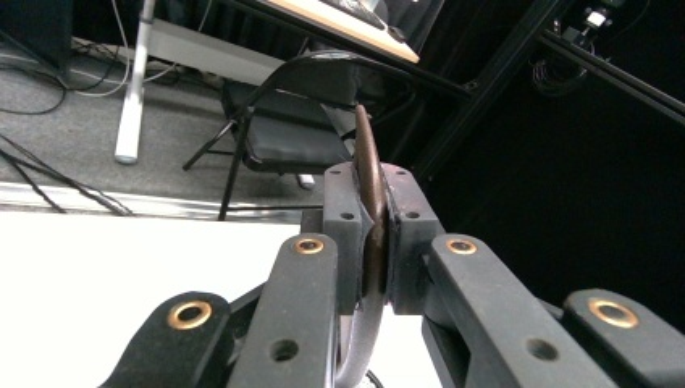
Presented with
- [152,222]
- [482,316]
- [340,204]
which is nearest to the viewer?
[482,316]

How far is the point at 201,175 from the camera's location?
138.9cm

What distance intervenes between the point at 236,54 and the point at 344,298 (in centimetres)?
156.4

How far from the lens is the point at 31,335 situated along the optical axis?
0.26 metres

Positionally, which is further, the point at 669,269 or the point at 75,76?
the point at 75,76

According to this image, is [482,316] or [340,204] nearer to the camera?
[482,316]

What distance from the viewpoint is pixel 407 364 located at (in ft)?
1.31

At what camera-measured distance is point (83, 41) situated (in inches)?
58.41

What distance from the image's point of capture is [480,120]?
1326 mm

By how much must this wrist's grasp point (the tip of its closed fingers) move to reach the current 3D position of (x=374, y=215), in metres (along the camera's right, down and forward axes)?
(-0.001, 0.004, -0.019)

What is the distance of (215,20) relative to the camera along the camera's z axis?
4.831 feet

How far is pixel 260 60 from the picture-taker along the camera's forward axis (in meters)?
1.51

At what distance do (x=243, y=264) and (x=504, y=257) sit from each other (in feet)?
3.54

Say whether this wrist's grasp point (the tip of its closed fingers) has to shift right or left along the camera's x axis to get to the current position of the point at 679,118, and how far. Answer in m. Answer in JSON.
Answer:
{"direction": "right", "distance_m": 0.791}

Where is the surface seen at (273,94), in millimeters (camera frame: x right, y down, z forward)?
(-232, -338, 1193)

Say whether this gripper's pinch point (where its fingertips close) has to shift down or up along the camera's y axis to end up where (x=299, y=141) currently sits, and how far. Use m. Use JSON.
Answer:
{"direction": "up", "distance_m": 0.162}

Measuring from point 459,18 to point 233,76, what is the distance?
934 mm

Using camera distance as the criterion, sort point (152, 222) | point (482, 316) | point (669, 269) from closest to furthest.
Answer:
point (482, 316) < point (152, 222) < point (669, 269)

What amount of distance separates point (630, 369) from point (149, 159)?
1.50 meters

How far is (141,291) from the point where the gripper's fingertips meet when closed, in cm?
30.0

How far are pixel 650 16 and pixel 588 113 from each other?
0.27m

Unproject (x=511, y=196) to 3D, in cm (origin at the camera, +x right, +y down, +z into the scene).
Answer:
(58.9, 0.8, 121.7)

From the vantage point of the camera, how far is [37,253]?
315 millimetres

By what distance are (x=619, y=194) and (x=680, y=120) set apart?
0.728ft

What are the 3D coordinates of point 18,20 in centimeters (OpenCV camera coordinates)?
(-111.0, -59.6, 120.0)

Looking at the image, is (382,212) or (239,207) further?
(239,207)

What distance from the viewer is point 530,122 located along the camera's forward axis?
117.2cm
